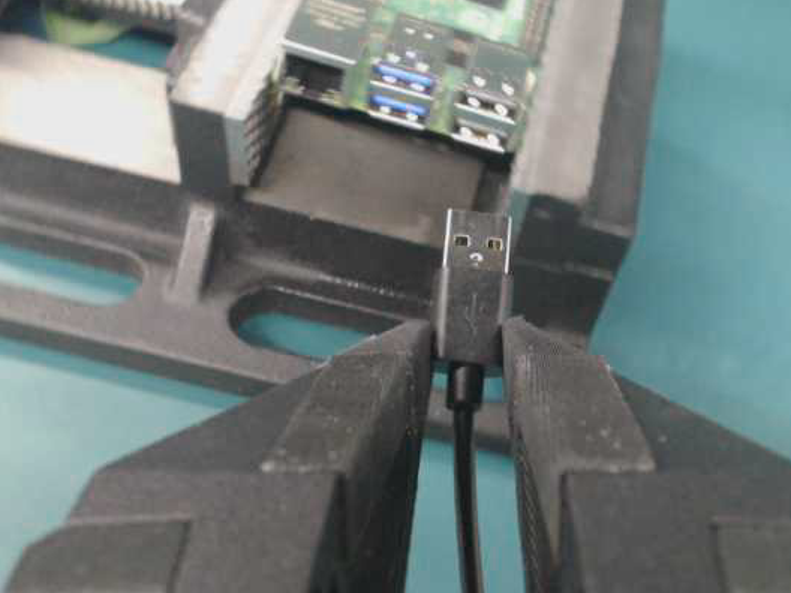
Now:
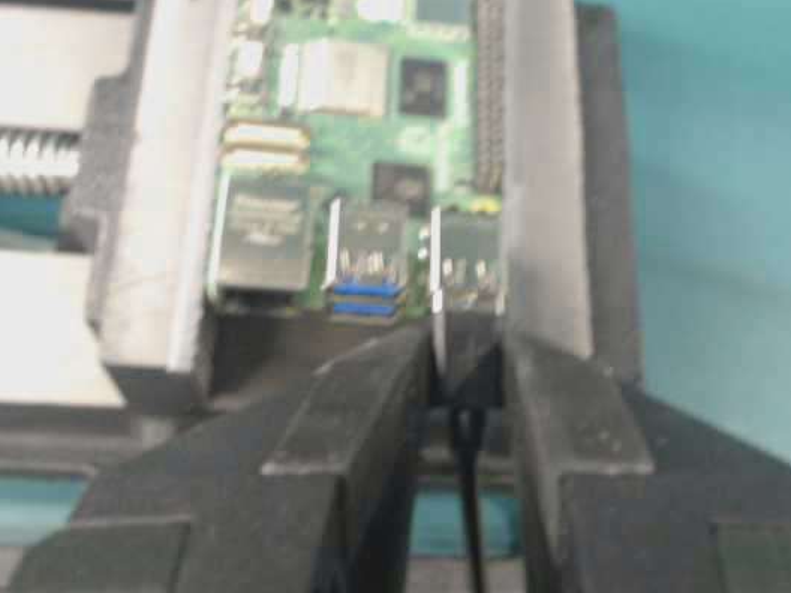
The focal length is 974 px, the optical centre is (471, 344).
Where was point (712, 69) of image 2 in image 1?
[763, 66]
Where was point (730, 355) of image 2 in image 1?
[743, 274]
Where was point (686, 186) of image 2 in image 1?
[725, 145]
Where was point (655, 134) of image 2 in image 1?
[704, 104]
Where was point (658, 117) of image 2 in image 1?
[709, 93]
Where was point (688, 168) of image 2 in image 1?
[729, 133]
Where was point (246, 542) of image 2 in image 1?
on the gripper
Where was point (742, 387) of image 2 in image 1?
[750, 300]
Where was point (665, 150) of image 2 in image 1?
[711, 117]
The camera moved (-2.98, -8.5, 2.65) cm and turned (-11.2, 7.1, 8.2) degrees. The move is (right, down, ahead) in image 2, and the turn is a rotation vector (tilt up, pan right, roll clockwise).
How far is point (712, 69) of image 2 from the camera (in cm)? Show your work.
Same point in image 1: (763, 66)
Lens distortion: small
Without the rotation = (763, 66) rotated by (11.2, -7.1, -8.2) degrees = (596, -177)
Disparity in y = -177 - 69 = -246 px
Pixels from centre = -177 - 344 = -521 px
Depth = (focal length × move down - pixels from centre × move ahead) / disparity = (974 × (-8.5) - (-521) × 2.65) / (-246) = (-8279 - (-1380.65)) / (-246) = -6898.35 / (-246) = 28.0 cm
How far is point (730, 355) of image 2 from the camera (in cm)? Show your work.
Same point in image 1: (743, 274)
Lens distortion: small
Without the rotation = (743, 274) rotated by (11.2, -7.1, -8.2) degrees = (598, 52)
Disparity in y = 52 - 355 = -303 px
Pixels from centre = 52 - 344 = -292 px
Depth = (focal length × move down - pixels from centre × move ahead) / disparity = (974 × (-8.5) - (-292) × 2.65) / (-303) = (-8279 - (-773.8)) / (-303) = -7505.2 / (-303) = 24.8 cm
